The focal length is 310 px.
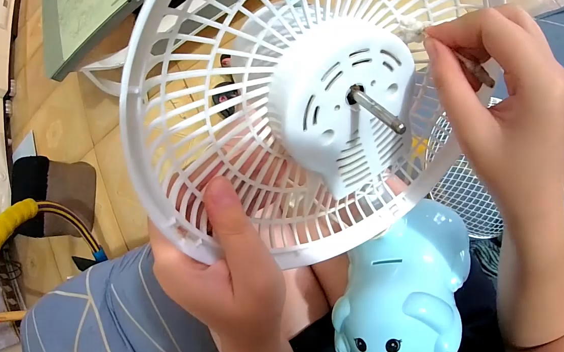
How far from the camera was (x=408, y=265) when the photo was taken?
25.0cm

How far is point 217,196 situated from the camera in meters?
0.15

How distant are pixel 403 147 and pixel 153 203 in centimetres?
16.5

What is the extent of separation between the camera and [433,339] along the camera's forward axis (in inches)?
8.38

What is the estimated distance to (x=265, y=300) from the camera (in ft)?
0.52

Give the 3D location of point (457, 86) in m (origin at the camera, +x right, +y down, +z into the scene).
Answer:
(0.087, -0.046, 0.133)

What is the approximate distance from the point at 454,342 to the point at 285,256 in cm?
17.6

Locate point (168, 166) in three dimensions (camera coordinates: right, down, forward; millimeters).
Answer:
(-50, -4, 130)

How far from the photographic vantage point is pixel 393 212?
0.23 meters

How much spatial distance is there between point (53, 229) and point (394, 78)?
1066 millimetres

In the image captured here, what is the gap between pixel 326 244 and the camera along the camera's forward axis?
214mm

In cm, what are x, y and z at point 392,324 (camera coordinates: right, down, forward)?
(8.9, 11.6, 21.7)

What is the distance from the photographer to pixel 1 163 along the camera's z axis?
105.7 cm

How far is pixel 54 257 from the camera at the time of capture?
1.10 meters

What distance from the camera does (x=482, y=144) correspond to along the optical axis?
127mm
